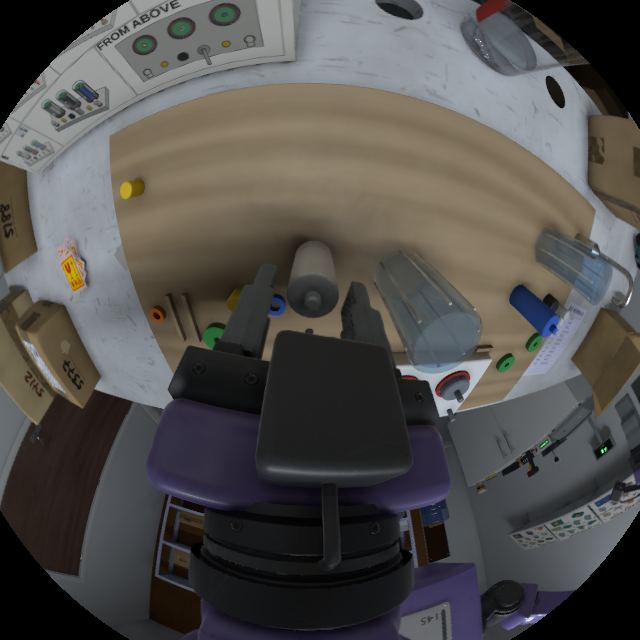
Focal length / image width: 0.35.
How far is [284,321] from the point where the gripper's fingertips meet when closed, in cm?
9.7

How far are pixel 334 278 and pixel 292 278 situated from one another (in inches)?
1.08

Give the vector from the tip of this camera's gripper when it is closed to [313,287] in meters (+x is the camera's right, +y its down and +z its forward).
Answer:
(0.002, 0.001, -0.018)

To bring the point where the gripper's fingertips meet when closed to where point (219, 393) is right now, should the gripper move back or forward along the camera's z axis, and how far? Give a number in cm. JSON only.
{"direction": "back", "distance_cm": 9.7}

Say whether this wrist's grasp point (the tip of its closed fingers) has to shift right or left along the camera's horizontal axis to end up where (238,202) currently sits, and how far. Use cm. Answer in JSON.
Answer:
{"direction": "left", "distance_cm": 6.5}

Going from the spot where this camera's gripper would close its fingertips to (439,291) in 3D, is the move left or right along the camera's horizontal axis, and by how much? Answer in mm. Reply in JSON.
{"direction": "right", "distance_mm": 83}

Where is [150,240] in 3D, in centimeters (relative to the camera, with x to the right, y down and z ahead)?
(-18.0, -8.5, 18.0)

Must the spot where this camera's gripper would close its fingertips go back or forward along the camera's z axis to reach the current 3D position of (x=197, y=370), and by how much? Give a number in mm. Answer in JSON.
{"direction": "back", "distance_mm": 94}

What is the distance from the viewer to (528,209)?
159mm

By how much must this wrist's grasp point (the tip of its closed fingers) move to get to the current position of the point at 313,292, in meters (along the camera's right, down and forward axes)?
(0.002, 0.005, -0.019)

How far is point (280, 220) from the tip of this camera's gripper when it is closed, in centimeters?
7.6

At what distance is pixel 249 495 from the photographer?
0.133 feet

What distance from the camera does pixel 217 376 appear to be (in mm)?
64

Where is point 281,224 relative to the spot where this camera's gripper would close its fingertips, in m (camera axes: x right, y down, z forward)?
(-0.028, -0.063, 0.028)

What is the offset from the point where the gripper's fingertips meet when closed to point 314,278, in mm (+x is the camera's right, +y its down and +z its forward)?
(3, -4, -22)

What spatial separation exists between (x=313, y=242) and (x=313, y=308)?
0.080 meters

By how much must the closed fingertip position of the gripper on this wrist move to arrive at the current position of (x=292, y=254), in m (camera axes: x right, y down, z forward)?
(-0.019, -0.039, 0.045)

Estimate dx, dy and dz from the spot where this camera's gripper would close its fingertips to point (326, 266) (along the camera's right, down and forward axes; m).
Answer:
(0.011, -0.015, -0.007)

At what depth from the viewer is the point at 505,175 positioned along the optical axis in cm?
14.2
